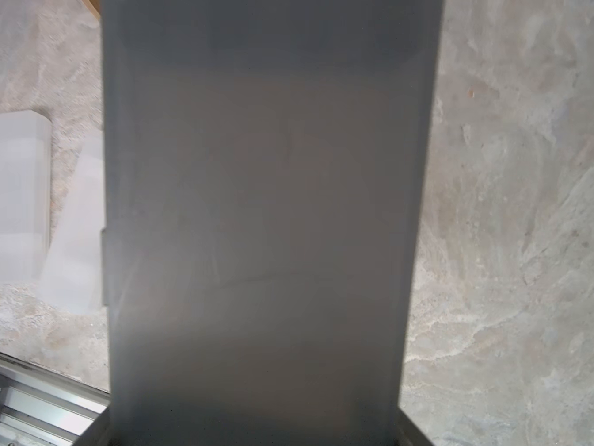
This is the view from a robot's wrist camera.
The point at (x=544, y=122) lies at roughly 35.8 centimetres from the camera.
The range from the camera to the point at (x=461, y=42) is 36.6 centimetres.
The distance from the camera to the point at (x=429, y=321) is 33.5 centimetres.
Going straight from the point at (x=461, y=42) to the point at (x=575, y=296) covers 27.2 centimetres.
